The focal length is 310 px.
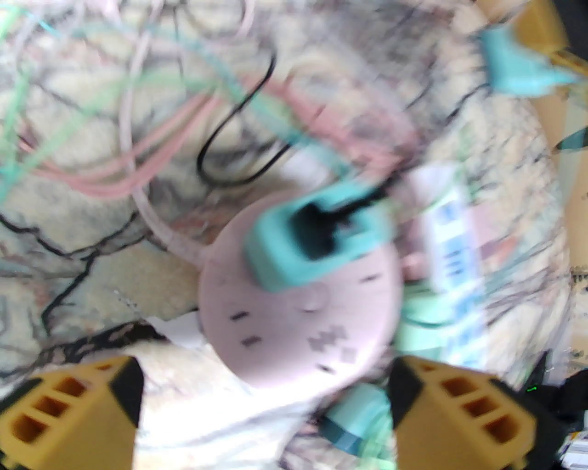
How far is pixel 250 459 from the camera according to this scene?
0.477ft

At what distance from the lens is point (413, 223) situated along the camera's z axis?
17.3 cm

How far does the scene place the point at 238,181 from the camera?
16.7 cm

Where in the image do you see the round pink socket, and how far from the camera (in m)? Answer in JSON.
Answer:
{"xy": [276, 321], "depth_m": 0.132}

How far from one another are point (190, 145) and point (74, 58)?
108 millimetres

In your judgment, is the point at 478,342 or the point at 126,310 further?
the point at 478,342

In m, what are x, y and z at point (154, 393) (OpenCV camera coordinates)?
(-0.061, 0.089, 0.137)

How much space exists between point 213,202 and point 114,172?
2.26 inches

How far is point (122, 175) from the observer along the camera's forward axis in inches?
5.84

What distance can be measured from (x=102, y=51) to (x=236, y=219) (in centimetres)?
14.5

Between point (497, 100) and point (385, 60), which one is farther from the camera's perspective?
point (497, 100)

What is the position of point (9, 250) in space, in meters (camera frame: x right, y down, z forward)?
(-0.144, 0.013, 0.122)

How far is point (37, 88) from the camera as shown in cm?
13.5

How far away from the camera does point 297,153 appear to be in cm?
18.0

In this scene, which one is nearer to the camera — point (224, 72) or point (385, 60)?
point (224, 72)

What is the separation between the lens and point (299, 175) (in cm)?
17.8

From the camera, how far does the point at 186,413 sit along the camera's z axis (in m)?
0.141

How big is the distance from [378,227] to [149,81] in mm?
151
